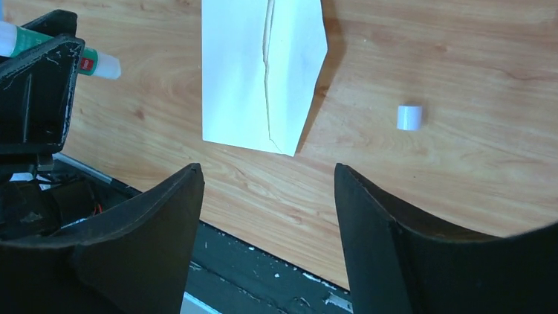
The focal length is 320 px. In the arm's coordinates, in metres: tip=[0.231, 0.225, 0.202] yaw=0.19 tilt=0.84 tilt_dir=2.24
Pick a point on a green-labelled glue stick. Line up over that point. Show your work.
Green-labelled glue stick: at (5, 39)
Spot straight below the gripper: (351, 124)
Offset right in the picture ≈ -0.144 m
Offset up in the picture ≈ 0.067 m
Picture right, in the arm's axes = (cos(yaw), sin(yaw)) = (cos(0.19), sin(0.19)) = (0.982, 0.189)
Picture up, in the arm's axes = (-sin(yaw), cos(yaw)) = (-0.189, 0.982)
Move = offset right * picture right + offset up * picture up = -0.144 * (0.982, 0.189) + 0.067 * (-0.189, 0.982) = (-0.154, 0.039) m
Goal = tip + move = (0.231, 0.225) + (-0.154, 0.039) = (0.077, 0.264) m
Distance to move = sqrt((-0.154)^2 + 0.039^2) = 0.159 m
Lined up before moving (within 0.02 m)? 0.159 >= 0.02, so no
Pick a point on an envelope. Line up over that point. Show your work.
Envelope: at (263, 33)
Spot straight below the gripper: (351, 124)
Offset right in the picture ≈ -0.095 m
Offset up in the picture ≈ 0.095 m
Picture right, in the arm's axes = (cos(yaw), sin(yaw)) = (cos(0.19), sin(0.19)) = (0.982, 0.189)
Picture up, in the arm's axes = (-sin(yaw), cos(yaw)) = (-0.189, 0.982)
Move = offset right * picture right + offset up * picture up = -0.095 * (0.982, 0.189) + 0.095 * (-0.189, 0.982) = (-0.111, 0.075) m
Goal = tip + move = (0.231, 0.225) + (-0.111, 0.075) = (0.120, 0.300) m
Distance to move = sqrt((-0.111)^2 + 0.075^2) = 0.134 m
Lined up before moving (within 0.02 m)? 0.134 >= 0.02, so no
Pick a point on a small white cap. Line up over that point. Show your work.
Small white cap: at (409, 111)
Spot straight below the gripper: (351, 124)
Offset right in the picture ≈ 0.053 m
Offset up in the picture ≈ 0.017 m
Picture right, in the arm's axes = (cos(yaw), sin(yaw)) = (cos(0.19), sin(0.19)) = (0.982, 0.189)
Picture up, in the arm's axes = (-sin(yaw), cos(yaw)) = (-0.189, 0.982)
Move = offset right * picture right + offset up * picture up = 0.053 * (0.982, 0.189) + 0.017 * (-0.189, 0.982) = (0.049, 0.027) m
Goal = tip + move = (0.231, 0.225) + (0.049, 0.027) = (0.280, 0.252) m
Distance to move = sqrt(0.049^2 + 0.027^2) = 0.056 m
Lined up before moving (within 0.02 m)? 0.056 >= 0.02, so no
